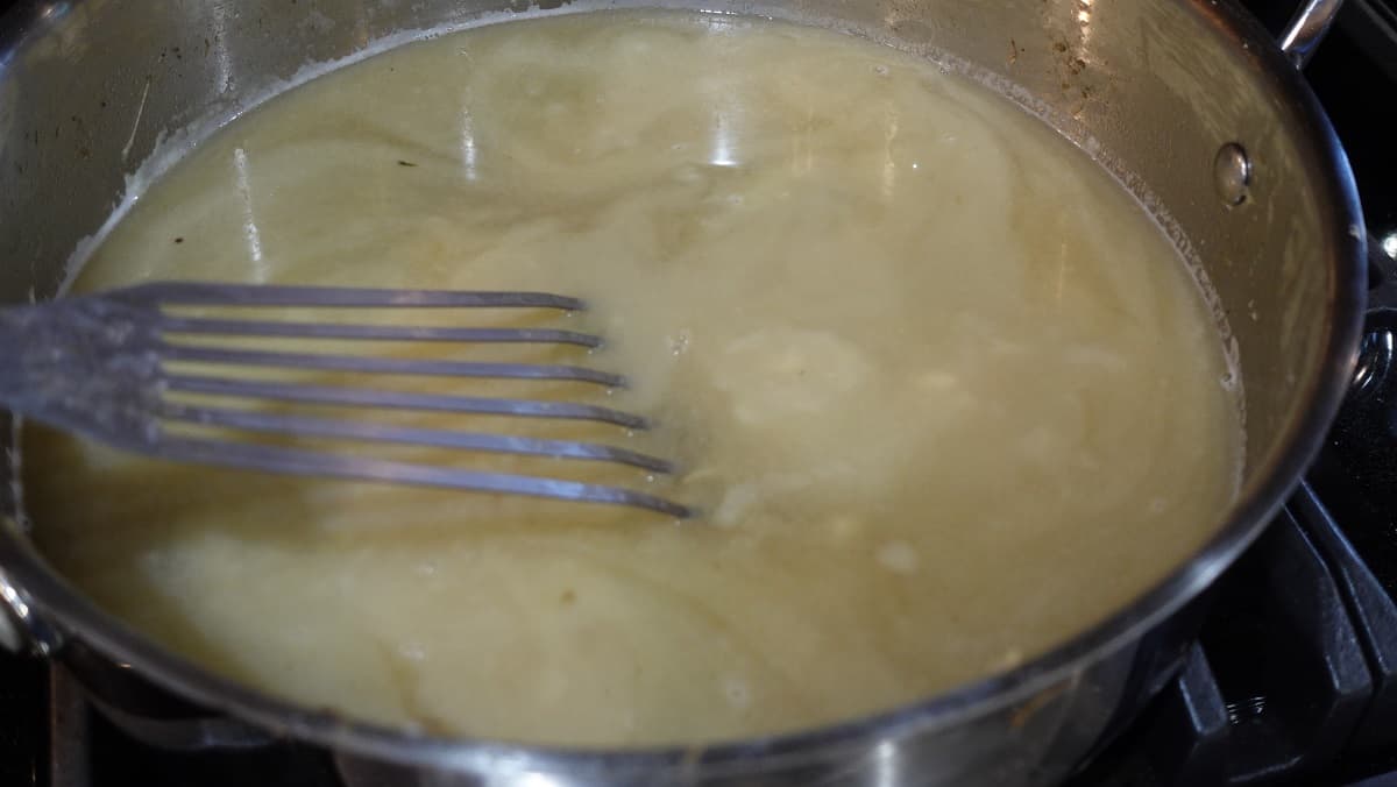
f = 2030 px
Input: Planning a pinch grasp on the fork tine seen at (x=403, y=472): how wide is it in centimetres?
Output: 0.3 cm
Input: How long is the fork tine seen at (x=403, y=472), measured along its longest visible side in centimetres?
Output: 10.5 cm
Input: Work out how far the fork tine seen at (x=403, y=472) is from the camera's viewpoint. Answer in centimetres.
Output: 39.9 cm
